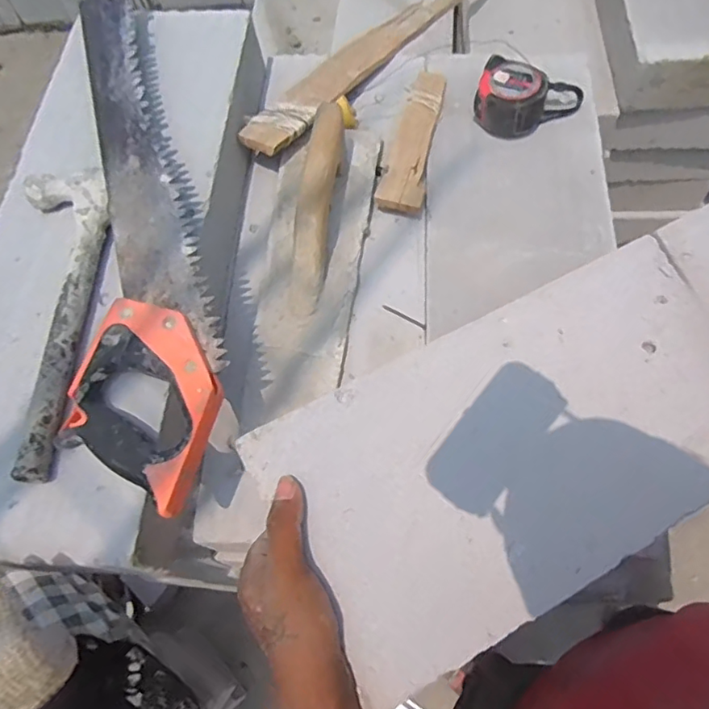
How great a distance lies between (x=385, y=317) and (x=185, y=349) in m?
0.202

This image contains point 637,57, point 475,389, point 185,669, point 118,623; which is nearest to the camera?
point 475,389

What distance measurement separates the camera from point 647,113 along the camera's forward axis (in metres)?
0.764

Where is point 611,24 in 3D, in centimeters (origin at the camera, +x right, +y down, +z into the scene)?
(37.2, -47.2, 80.2)

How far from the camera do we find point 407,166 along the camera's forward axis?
2.015 ft

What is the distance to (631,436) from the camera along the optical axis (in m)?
0.377

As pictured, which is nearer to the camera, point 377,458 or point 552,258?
point 377,458

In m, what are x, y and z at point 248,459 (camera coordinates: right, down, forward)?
(-0.069, 0.070, 0.364)

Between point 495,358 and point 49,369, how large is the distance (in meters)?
0.341

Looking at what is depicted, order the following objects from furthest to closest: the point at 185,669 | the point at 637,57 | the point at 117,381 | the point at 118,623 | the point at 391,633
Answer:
the point at 185,669 > the point at 118,623 > the point at 637,57 > the point at 117,381 > the point at 391,633

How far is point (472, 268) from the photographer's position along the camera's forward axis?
566 mm

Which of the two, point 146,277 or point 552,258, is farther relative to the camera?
point 552,258

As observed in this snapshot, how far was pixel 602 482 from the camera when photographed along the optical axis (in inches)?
14.52

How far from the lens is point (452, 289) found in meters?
0.557

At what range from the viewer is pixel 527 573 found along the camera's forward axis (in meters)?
0.348

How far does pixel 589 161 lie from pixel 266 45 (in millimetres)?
957

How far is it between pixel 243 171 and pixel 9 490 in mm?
389

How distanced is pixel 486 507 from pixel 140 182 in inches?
16.08

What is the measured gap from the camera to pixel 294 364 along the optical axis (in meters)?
0.522

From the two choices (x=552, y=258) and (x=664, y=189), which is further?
(x=664, y=189)

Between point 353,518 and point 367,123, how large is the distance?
0.488m

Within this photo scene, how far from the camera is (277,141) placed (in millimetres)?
607

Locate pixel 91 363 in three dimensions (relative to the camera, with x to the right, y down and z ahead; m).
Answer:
(-0.200, 0.008, 0.441)
